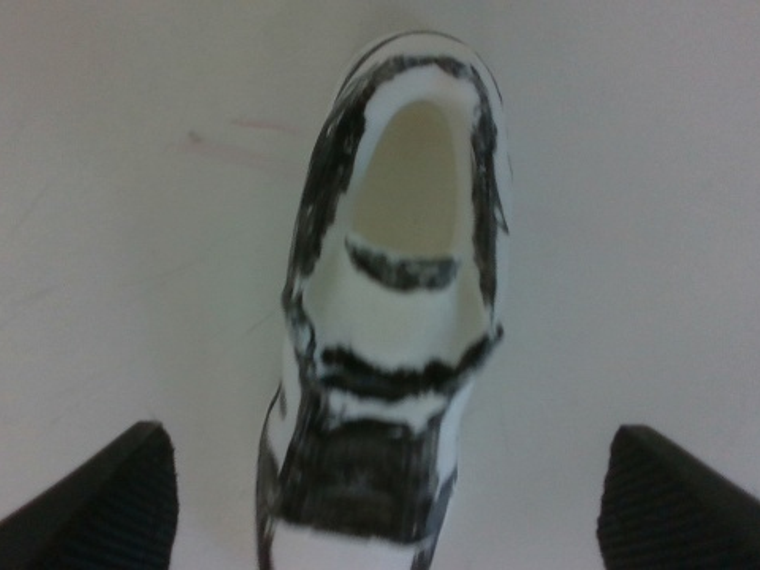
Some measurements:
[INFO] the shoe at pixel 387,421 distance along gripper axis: 5 centimetres
